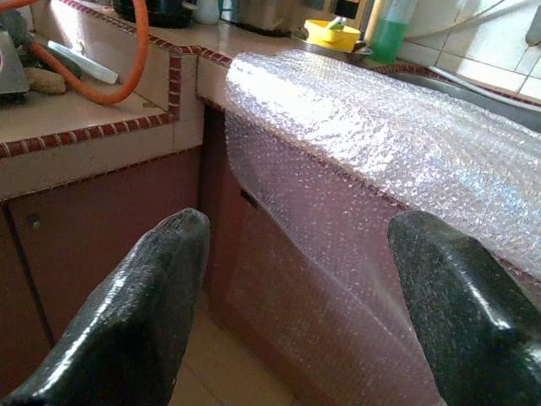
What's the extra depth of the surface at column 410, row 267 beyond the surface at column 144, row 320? 0.031 metres
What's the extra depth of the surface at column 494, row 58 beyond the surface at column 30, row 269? 0.210 metres
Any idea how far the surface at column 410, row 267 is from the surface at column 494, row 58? 0.895 metres
